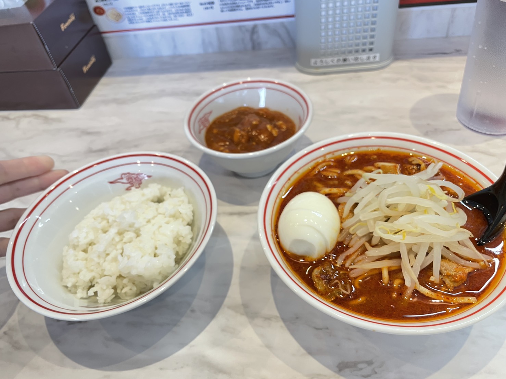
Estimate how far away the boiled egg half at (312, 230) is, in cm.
27.8
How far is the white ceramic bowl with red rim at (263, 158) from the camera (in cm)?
39.5
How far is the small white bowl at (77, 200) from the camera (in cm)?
31.9
